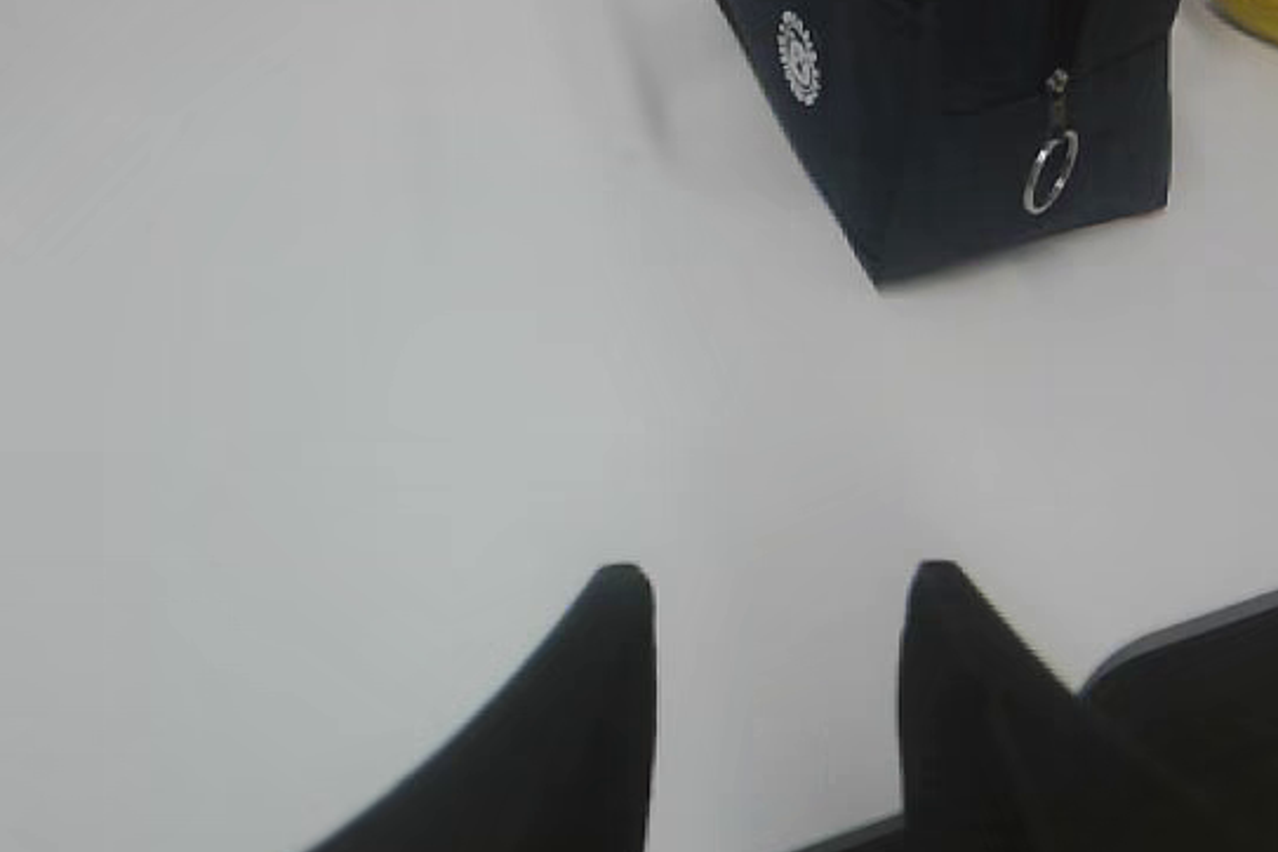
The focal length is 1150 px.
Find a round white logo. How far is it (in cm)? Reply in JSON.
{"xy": [796, 48], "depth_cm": 43.9}
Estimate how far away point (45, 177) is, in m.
0.53
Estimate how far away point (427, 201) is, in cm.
49.9
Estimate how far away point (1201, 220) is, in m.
0.46
